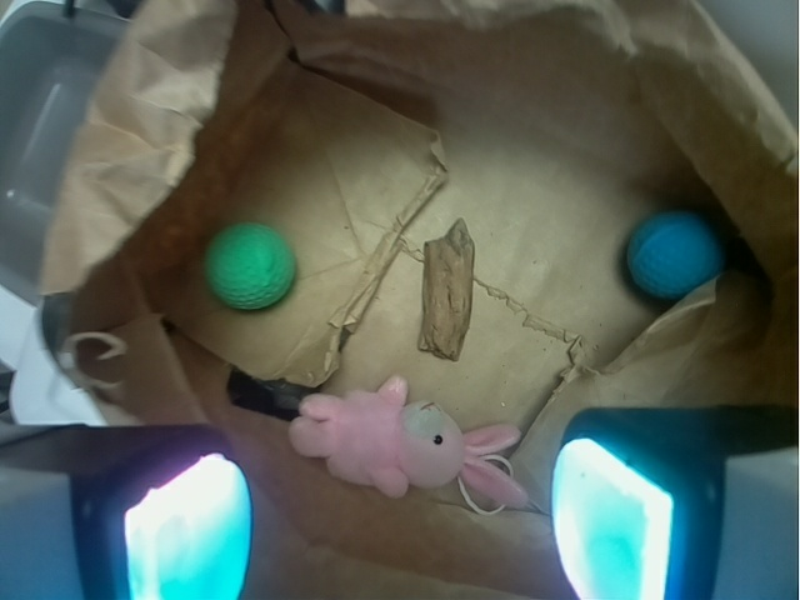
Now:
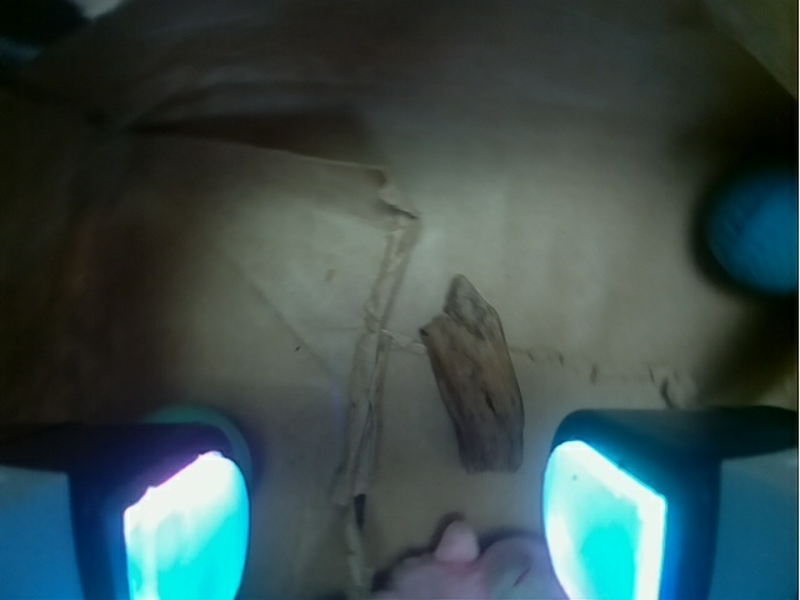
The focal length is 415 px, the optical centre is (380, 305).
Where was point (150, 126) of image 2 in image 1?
[314, 67]
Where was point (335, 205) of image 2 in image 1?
[402, 149]
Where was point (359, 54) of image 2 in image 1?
[448, 68]
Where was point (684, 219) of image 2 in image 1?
[619, 239]
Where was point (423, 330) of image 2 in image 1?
[426, 243]
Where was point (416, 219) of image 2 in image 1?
[447, 172]
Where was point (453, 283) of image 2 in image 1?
[455, 222]
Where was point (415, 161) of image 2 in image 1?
[459, 143]
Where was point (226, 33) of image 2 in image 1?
[382, 30]
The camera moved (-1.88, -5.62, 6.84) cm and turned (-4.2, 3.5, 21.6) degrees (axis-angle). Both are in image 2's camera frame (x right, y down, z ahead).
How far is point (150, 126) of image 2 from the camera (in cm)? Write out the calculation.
Same point in image 1: (314, 67)
Lens distortion: too large to triangulate
Depth by eye ≈ 12.3 cm
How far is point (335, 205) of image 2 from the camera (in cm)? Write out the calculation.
Same point in image 1: (402, 149)
Lens distortion: small
Without the rotation = (402, 149) rotated by (4.2, -3.5, -21.6) degrees = (311, 121)
Disparity in y = 121 - 205 = -84 px
Pixels from centre = 121 - 305 = -184 px
Depth = (focal length × move down - pixels from centre × move ahead) / disparity = (415 × (-5.62) - (-184) × 6.84) / (-84) = (-2332.3 - (-1258.56)) / (-84) = -1073.74 / (-84) = 12.8 cm
